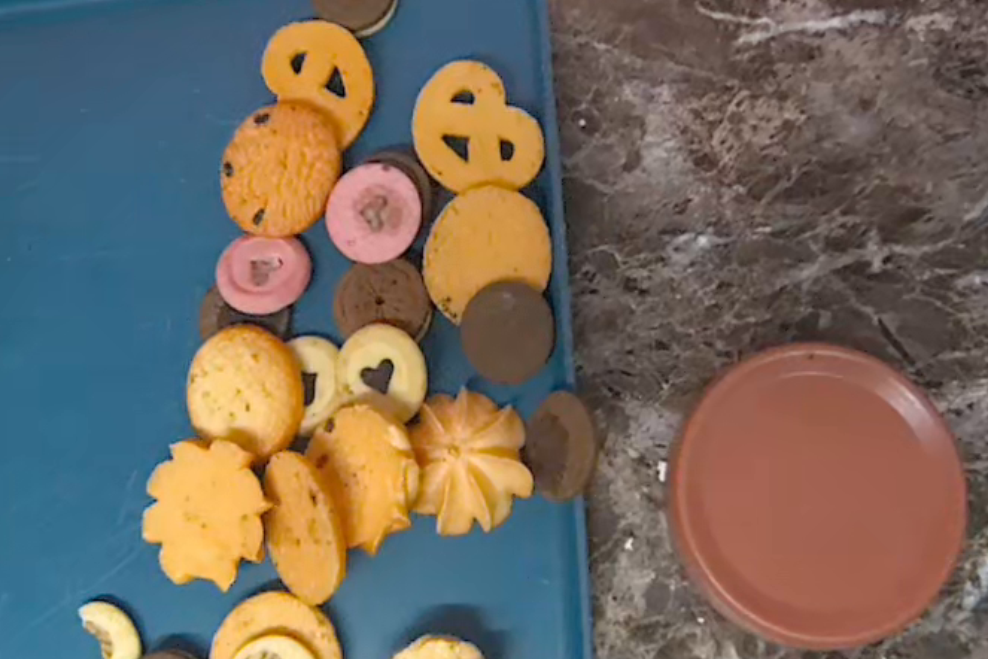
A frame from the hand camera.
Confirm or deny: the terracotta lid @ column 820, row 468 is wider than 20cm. no
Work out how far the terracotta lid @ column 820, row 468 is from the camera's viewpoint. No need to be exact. around 29cm
